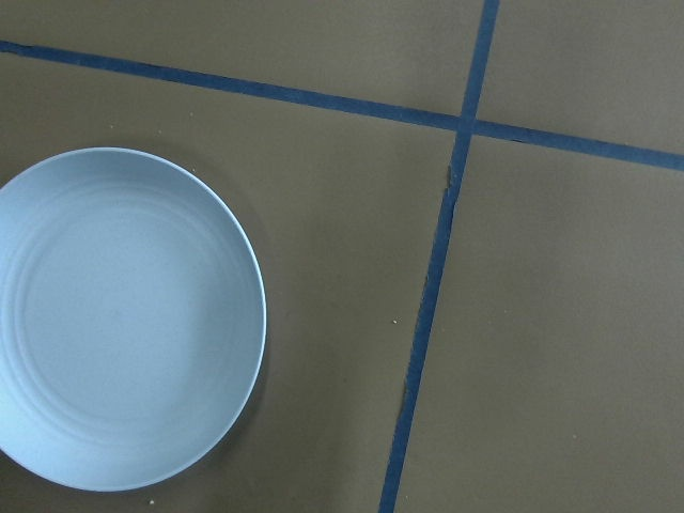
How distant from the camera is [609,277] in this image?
0.325m

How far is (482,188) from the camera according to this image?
1.098 feet

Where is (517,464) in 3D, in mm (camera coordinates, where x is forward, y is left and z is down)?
(327, -115, 139)

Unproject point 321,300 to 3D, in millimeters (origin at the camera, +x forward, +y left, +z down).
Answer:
(344, 15, 32)

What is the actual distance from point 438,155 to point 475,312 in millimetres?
110

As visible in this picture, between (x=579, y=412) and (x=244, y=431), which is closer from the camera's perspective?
(x=579, y=412)

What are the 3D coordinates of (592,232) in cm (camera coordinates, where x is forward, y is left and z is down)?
(32.7, -16.5, -1.5)

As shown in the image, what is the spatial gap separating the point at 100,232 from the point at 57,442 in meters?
0.148

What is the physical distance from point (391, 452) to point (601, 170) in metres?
0.235

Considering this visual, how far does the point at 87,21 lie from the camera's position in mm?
367

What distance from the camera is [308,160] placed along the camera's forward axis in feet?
1.140

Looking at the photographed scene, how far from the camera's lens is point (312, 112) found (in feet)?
1.143

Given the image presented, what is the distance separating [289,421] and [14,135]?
0.966 ft

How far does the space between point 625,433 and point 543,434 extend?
2.05 inches

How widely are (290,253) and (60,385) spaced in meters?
0.188

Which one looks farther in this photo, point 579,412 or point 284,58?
point 284,58

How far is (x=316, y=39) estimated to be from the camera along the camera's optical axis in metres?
0.349

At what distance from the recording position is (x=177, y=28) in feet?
1.178

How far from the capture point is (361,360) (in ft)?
1.113

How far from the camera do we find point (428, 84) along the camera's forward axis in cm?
34.0
